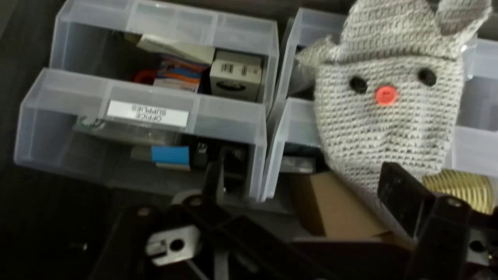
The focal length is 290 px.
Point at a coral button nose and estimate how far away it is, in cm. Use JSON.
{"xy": [386, 96], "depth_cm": 27.6}
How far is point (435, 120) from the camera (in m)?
0.280
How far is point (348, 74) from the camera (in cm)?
28.1
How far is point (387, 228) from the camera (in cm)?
37.9
